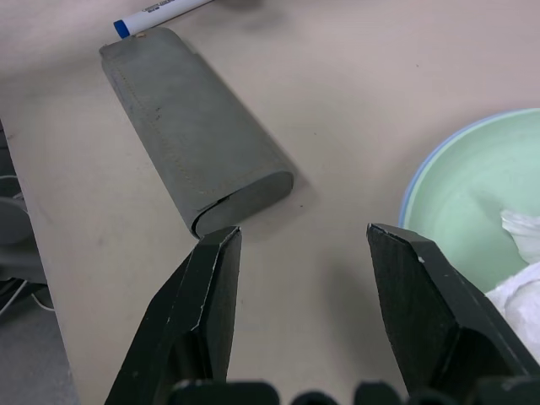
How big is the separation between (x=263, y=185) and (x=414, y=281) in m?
0.081

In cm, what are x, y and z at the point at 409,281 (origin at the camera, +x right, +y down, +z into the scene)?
(2.9, 1.6, 6.6)

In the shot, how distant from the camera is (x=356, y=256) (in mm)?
121

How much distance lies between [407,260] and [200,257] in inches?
1.63

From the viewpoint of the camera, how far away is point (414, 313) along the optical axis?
0.063m

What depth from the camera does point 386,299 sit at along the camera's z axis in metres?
0.078

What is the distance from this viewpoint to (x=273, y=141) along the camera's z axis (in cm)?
16.9

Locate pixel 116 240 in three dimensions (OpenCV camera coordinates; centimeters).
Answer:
(-6.7, 1.7, 14.7)

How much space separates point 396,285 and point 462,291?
0.016 m

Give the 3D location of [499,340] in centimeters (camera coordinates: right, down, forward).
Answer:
(3.5, 2.1, 4.9)

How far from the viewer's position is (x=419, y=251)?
0.213 feet

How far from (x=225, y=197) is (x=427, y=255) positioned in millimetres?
82

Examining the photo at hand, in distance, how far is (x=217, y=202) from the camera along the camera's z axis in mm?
129

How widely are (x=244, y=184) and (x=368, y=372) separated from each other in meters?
0.077

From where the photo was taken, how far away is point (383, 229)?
8.2cm

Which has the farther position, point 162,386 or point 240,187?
point 240,187

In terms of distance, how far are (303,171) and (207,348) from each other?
11.3 cm

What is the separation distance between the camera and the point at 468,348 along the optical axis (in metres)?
0.052

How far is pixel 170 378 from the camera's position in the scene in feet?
0.160
